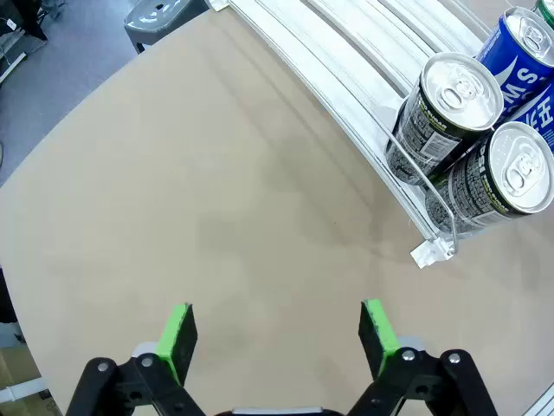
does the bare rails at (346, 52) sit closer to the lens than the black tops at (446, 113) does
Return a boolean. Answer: False
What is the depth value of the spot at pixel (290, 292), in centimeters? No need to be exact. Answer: 26
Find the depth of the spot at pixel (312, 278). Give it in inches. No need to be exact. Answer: 10
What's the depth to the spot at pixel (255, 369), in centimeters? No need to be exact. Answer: 25
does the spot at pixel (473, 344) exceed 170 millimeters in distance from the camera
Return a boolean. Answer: True
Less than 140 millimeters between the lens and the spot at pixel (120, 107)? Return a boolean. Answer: False
